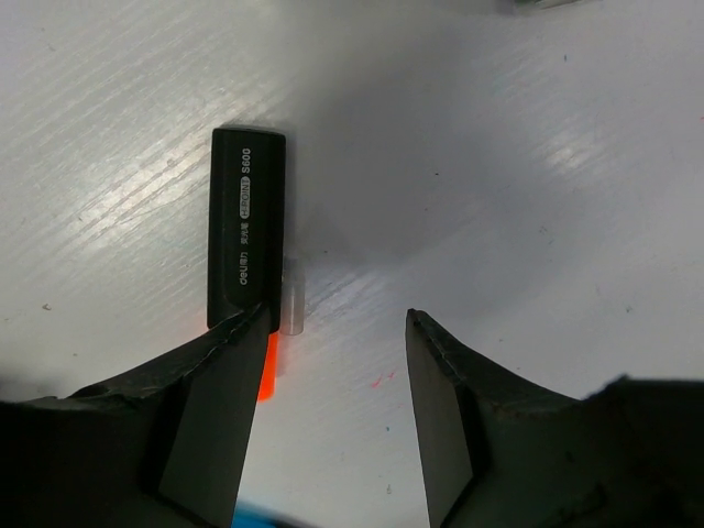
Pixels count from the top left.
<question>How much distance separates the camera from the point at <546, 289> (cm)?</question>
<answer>18.5 cm</answer>
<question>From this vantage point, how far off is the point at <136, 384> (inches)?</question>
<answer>3.1 in</answer>
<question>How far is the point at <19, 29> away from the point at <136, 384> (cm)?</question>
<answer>12.4 cm</answer>
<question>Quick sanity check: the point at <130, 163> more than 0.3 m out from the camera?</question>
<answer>No</answer>
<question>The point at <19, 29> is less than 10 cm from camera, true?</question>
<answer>No</answer>
